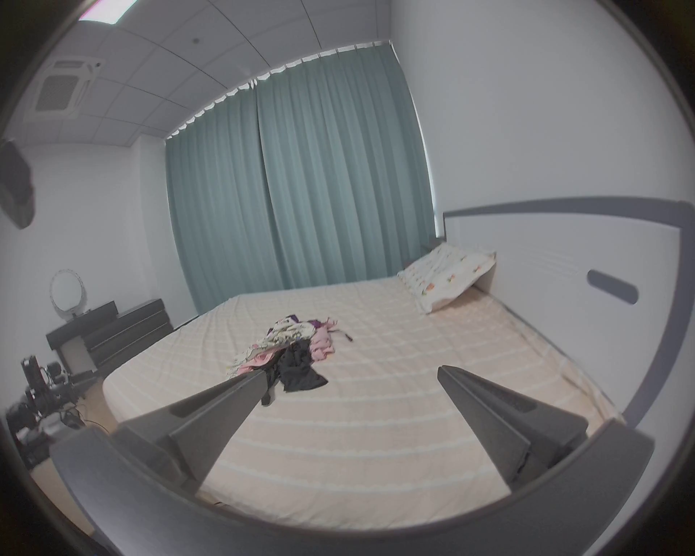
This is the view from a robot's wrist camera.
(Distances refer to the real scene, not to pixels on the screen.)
distance the spot at pixel [241, 310] to the spot at pixel [397, 163] = 1.85 metres.
the spot at pixel [456, 325] or the spot at pixel [397, 163] nearer camera = The spot at pixel [456, 325].
the spot at pixel [464, 272] range from camera = 0.78 metres.
the spot at pixel [308, 149] depth value = 1.61 metres.
estimated 3D distance, the spot at pixel [420, 408] to the spot at pixel [456, 325] = 0.41 metres.
depth reading for the spot at pixel [241, 310] = 1.32 metres.
further back: the spot at pixel [420, 408] or the spot at pixel [235, 271] = The spot at pixel [235, 271].
